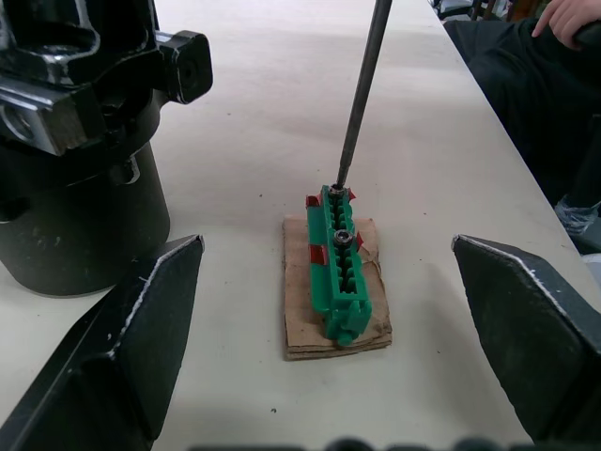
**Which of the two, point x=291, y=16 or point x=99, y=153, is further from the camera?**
point x=291, y=16

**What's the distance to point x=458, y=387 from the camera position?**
3.4 in

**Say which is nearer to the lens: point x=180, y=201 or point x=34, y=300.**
point x=34, y=300

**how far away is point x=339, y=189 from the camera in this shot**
4.4 in

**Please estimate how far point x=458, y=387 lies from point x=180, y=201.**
4.0 in

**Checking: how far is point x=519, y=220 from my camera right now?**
5.2 in

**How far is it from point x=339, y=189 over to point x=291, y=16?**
10.0 in

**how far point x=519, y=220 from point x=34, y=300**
6.1 in

